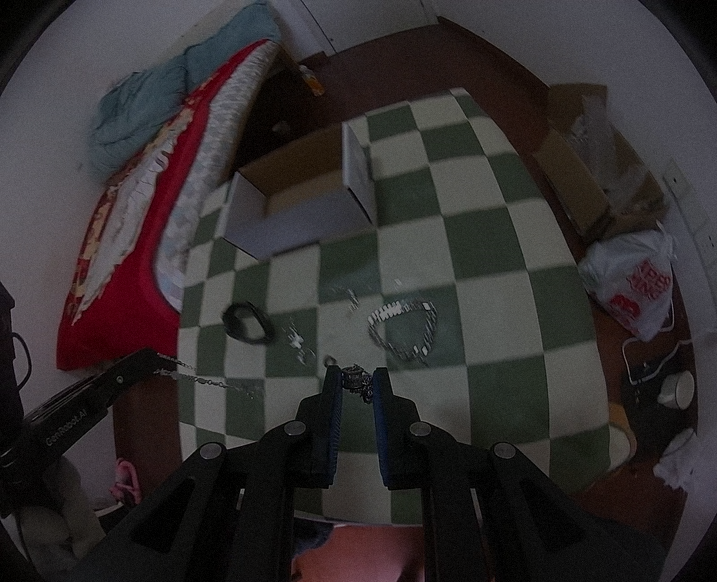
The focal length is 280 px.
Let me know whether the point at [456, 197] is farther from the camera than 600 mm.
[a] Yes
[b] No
b
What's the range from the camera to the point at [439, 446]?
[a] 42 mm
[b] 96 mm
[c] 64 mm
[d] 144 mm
c
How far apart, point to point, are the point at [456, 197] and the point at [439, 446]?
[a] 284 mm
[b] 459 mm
a
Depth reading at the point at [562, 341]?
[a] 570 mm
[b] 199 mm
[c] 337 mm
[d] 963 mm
b
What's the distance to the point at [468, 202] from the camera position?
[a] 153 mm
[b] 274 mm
b
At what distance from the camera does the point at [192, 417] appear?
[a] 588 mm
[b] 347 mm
b
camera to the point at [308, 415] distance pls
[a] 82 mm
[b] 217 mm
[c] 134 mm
a
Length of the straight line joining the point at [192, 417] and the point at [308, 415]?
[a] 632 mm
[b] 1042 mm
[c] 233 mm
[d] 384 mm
d
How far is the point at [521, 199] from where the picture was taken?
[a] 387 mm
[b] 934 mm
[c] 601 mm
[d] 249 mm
d
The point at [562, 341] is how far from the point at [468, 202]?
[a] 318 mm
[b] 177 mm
b
